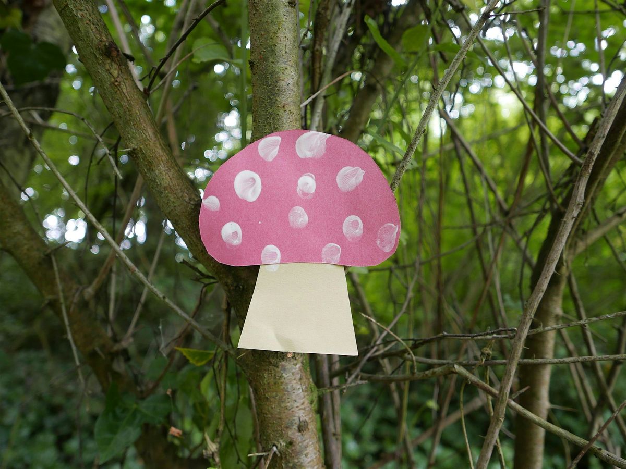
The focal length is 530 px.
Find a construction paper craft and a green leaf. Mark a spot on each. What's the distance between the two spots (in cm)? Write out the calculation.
Construction paper craft: at (299, 233), depth ≈ 42.7 cm
Green leaf: at (117, 424), depth ≈ 62.1 cm
Difference in the image plane ≈ 31.1 cm
Depth difference = 62.1 − 42.7 = 19.4 cm
Distance = √(difference in the image plane² + depth difference²) = √(31.1² + 19.4²) = 36.7 cm
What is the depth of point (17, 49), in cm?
79.9
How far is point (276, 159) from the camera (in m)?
0.43
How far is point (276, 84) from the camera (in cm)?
44.8
